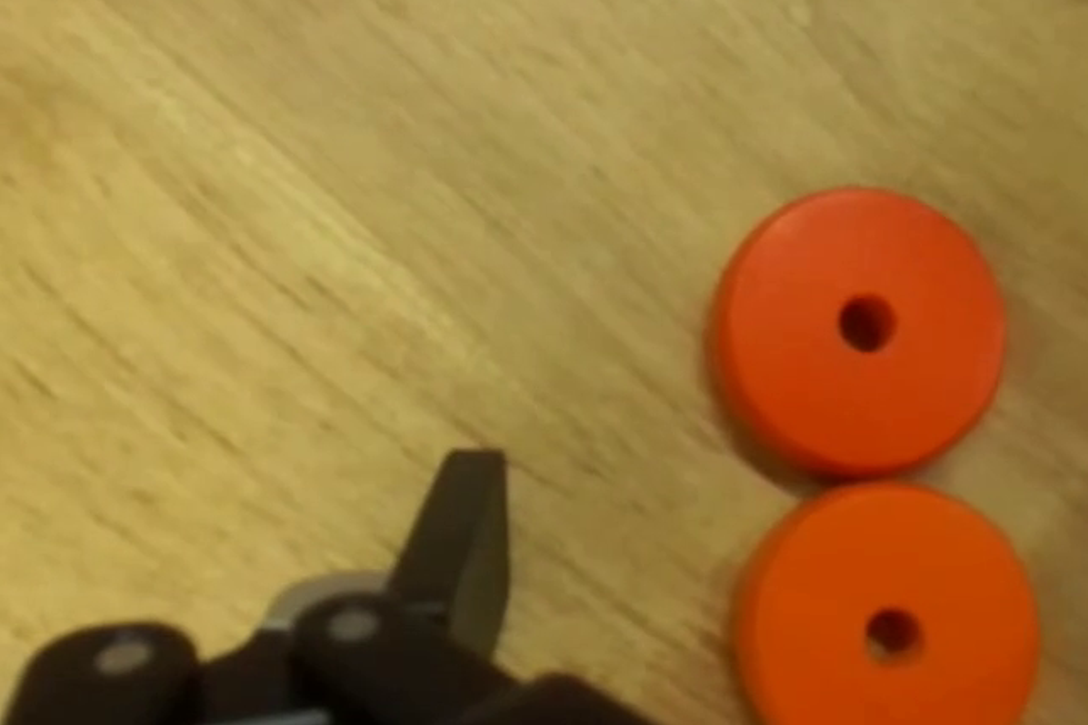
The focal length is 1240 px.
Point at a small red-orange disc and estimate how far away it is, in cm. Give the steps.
Location: (883, 595)
Endpoints: (736, 618), (1038, 625)
Apparent size = sqrt((1038 - 736)^2 + (625 - 618)^2) = 302 px
Real size ≈ 3.7 cm
Distance from the camera = focal length * real size / apparent size = 1240 * 3.7 / 302 = 15.2 cm
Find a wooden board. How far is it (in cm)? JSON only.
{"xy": [175, 104], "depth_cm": 16.3}
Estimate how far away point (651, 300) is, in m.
0.163
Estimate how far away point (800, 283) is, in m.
0.155
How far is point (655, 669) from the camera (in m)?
0.158
